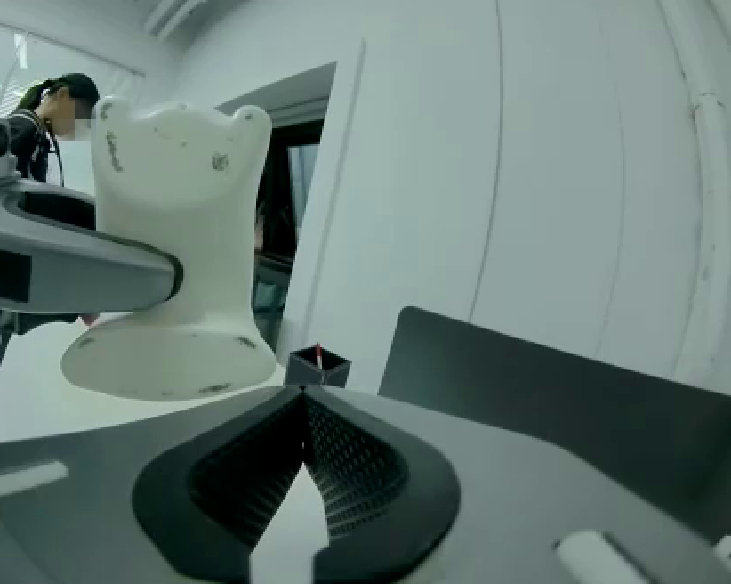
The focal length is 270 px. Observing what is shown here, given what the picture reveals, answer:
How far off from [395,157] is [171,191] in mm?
726

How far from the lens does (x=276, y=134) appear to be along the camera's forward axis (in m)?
1.276

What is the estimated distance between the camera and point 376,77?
0.726 meters

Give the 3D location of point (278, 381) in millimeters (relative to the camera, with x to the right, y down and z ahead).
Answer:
(-186, 205, 576)

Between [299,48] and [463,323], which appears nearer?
[463,323]

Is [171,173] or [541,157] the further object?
[541,157]

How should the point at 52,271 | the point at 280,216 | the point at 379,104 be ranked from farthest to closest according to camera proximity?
the point at 280,216, the point at 379,104, the point at 52,271

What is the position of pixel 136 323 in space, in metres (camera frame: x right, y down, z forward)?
(-0.100, 0.018, 0.094)

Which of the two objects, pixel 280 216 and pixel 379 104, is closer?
pixel 379 104

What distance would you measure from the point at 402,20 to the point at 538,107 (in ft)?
1.841

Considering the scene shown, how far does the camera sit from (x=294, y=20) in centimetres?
89.3

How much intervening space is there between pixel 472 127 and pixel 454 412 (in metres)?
0.643

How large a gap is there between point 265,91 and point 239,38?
0.700 m

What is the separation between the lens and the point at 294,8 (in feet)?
2.933

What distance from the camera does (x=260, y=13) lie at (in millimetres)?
1024

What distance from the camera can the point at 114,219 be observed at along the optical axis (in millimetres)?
84

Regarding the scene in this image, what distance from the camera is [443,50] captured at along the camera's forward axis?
62.3 cm

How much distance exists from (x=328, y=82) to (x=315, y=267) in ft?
2.566

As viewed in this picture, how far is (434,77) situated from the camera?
64.4 cm

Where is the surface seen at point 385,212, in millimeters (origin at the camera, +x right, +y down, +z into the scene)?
(59, -217, 736)

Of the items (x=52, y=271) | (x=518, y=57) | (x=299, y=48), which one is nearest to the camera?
(x=52, y=271)

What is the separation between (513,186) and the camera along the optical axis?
58.7 cm

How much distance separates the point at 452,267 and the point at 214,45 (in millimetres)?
2202
